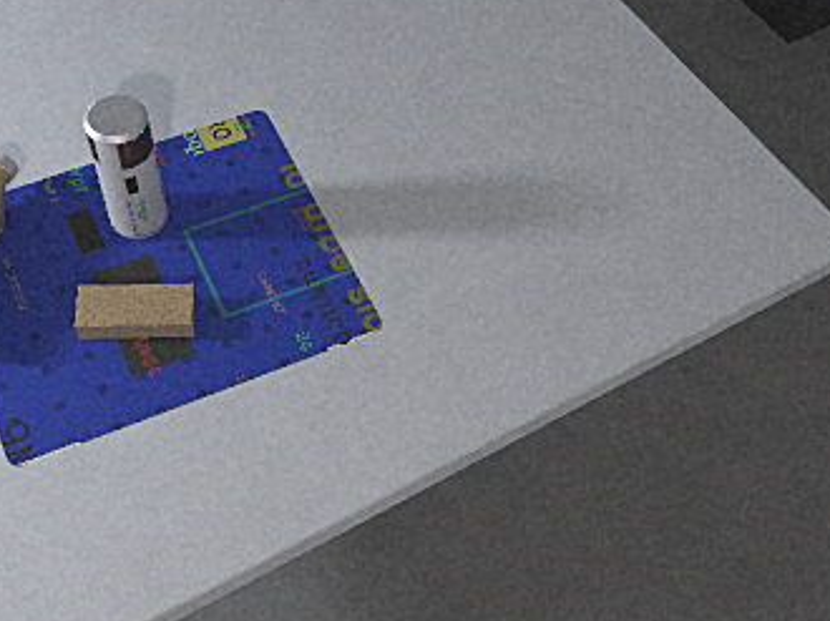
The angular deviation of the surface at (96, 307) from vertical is 90°.
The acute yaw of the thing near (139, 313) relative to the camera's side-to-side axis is 4°.
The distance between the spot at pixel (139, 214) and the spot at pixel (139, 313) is 0.095 meters.
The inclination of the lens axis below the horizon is 56°.
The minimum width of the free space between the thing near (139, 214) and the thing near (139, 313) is 0.062 meters.
